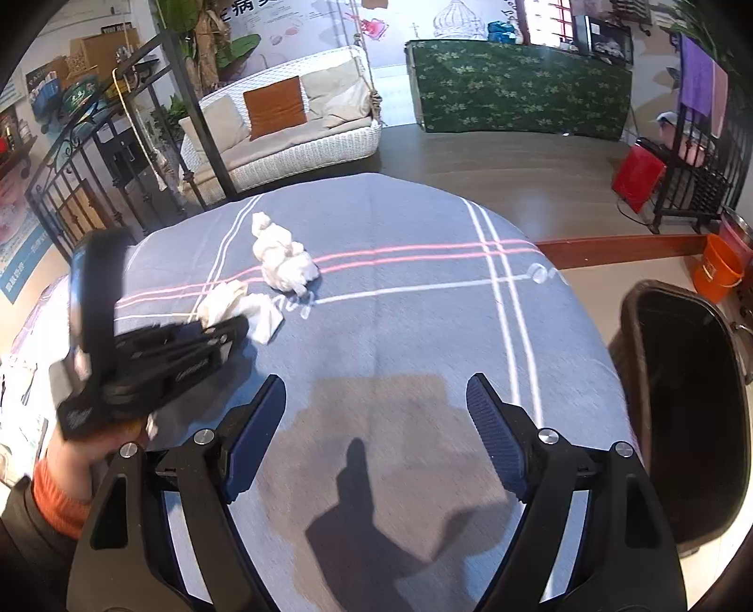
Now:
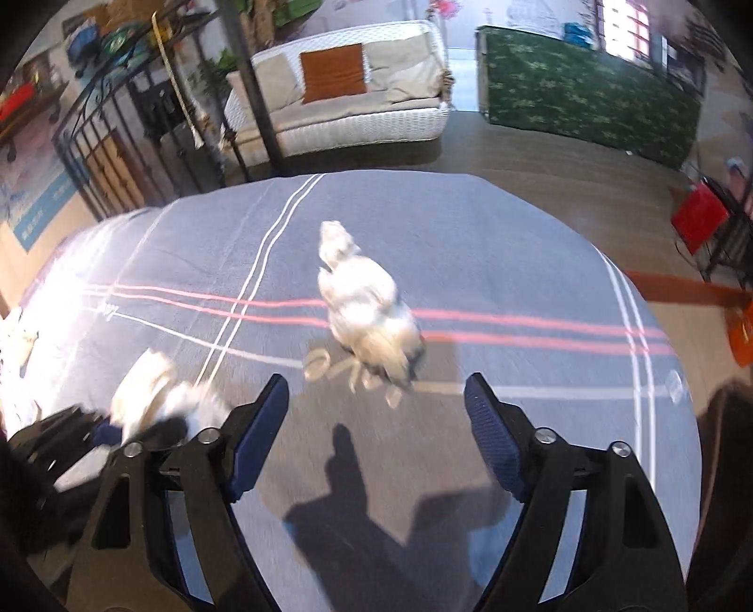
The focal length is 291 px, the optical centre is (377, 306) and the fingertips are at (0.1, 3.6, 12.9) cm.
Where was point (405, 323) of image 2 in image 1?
[304, 260]
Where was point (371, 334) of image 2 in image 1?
[280, 265]
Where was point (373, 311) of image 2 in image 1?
[281, 255]
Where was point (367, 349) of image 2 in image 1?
[280, 277]
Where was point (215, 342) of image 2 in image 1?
[192, 311]
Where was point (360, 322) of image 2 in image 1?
[274, 264]
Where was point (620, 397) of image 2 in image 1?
[474, 284]
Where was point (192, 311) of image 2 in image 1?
[174, 299]
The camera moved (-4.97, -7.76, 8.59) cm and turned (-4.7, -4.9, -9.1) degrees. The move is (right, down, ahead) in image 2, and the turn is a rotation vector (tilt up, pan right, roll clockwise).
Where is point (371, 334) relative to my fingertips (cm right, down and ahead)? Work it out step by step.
Match in image 1: (280, 265)
Lens distortion: small
With the camera's turn undone = (280, 265) rotated by (4.7, 4.9, 9.1) degrees = (315, 229)
Shift in y = 229 - 334 = -105 px
Pixels from centre = 229 - 306 = -77 px
Depth = (focal length · move down - pixels from centre · move ahead) / shift = (291 · (-7.76) - (-77) · 8.59) / (-105) = (-2258.16 - (-661.43)) / (-105) = -1596.73 / (-105) = 15.2 cm
Right of the camera = (x - centre x) · depth / focal length = (371 - 377) · 15.2 / 291 = -0.3 cm
Down from the camera = (y - centre y) · depth / focal length = (334 - 306) · 15.2 / 291 = 1.5 cm
From the fingertips = (right, down, depth) - fingertips = (-0.3, 1.5, 15.2) - (0.1, 3.6, 12.9) = (-0.4, -2.1, 2.3) cm
Is that point where the fingertips would close? no
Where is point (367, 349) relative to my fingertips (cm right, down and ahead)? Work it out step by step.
Match in image 1: (280, 277)
Lens distortion: small
With the camera's turn undone = (280, 277) rotated by (4.7, 4.9, 9.1) degrees = (313, 241)
Shift in y = 241 - 349 = -108 px
Pixels from centre = 241 - 306 = -65 px
Depth = (focal length · move down - pixels from centre · move ahead) / shift = (291 · (-7.76) - (-65) · 8.59) / (-108) = (-2258.16 - (-558.35)) / (-108) = -1699.81 / (-108) = 15.7 cm
Right of the camera = (x - centre x) · depth / focal length = (367 - 377) · 15.7 / 291 = -0.5 cm
Down from the camera = (y - centre y) · depth / focal length = (349 - 306) · 15.7 / 291 = 2.3 cm
From the fingertips = (right, down, depth) - fingertips = (-0.5, 2.3, 15.7) - (0.1, 3.6, 12.9) = (-0.6, -1.3, 2.8) cm
Is that point where the fingertips would close? no
